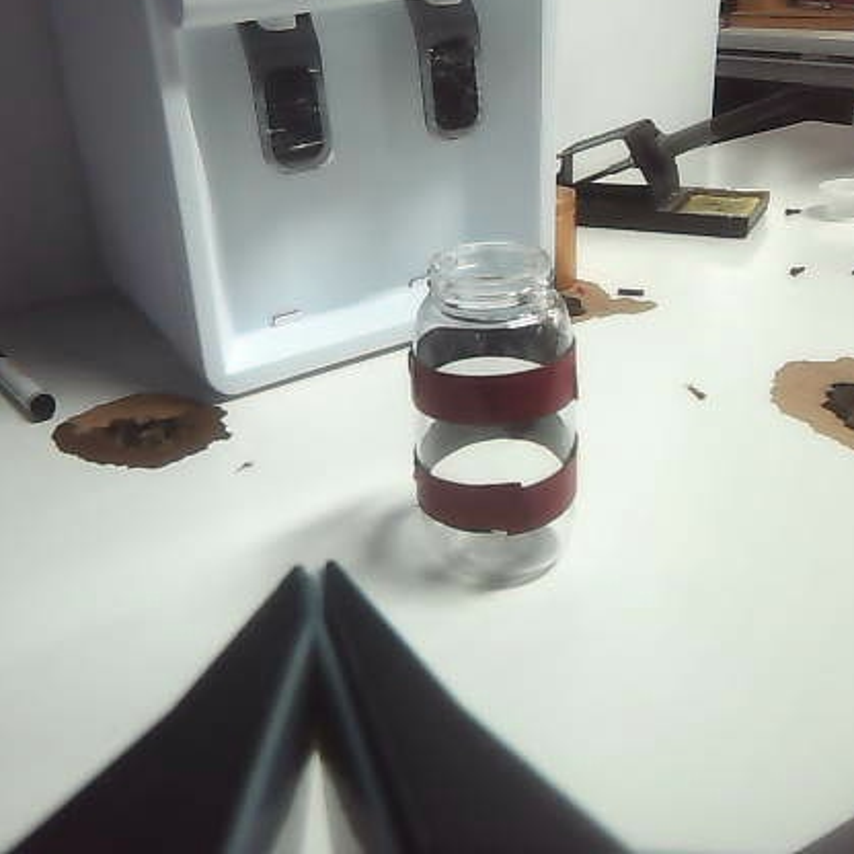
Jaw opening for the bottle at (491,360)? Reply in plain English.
Edge to edge, the bottle at (491,360) spans 59 mm.
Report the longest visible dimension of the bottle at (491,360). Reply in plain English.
The longest side of the bottle at (491,360) is approximately 138 mm.
